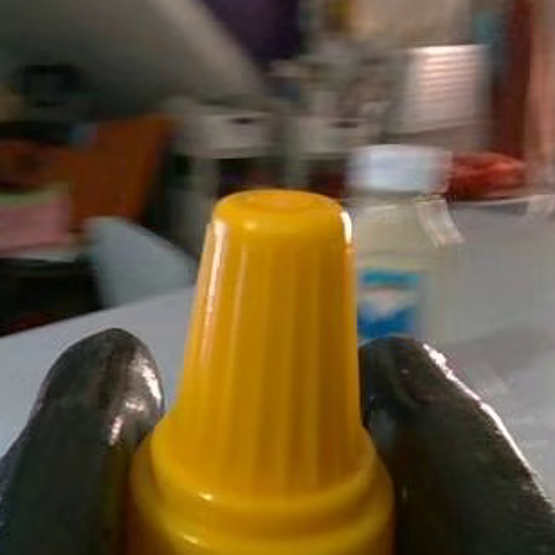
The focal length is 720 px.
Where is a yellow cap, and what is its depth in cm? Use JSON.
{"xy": [262, 492], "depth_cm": 6.5}
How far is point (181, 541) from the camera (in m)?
0.067
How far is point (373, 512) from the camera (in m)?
0.069
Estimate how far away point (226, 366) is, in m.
0.066
